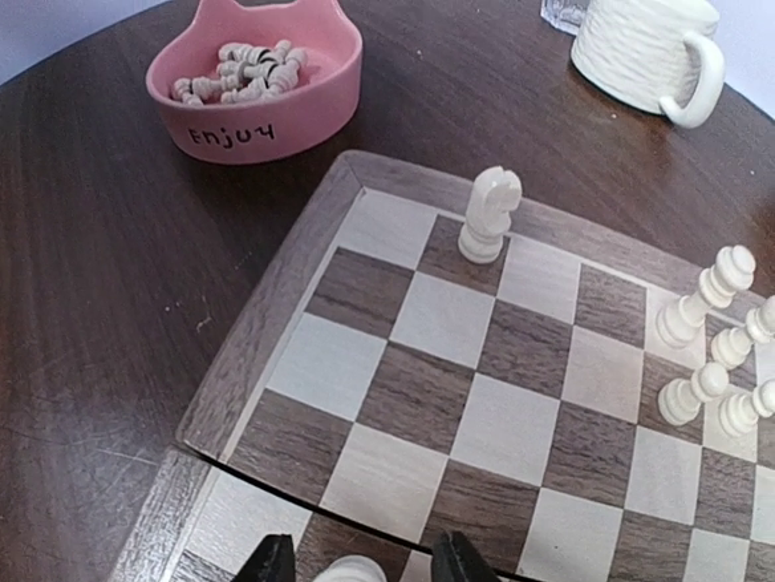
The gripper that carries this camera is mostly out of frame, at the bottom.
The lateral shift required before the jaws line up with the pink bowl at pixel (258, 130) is 5.1 centimetres left.
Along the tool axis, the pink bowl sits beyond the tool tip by 16.3 centimetres.
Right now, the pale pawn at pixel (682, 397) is 11.6 centimetres from the gripper tips.
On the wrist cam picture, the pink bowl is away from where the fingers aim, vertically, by 8.7 centimetres up.
